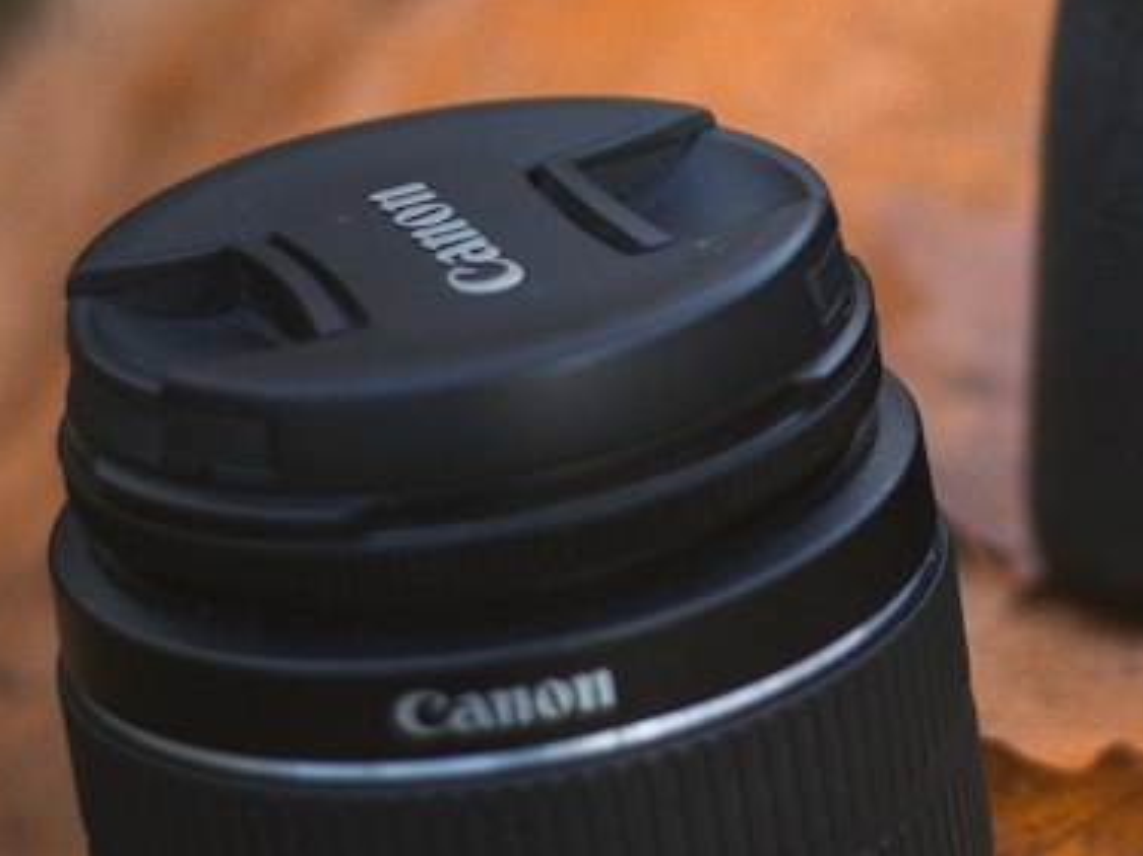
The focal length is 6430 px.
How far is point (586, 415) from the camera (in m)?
0.456
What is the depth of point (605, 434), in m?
0.457
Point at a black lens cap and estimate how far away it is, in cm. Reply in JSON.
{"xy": [461, 354], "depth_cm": 45.5}
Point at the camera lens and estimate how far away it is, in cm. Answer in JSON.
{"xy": [534, 808], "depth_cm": 46.2}
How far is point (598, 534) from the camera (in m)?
0.459
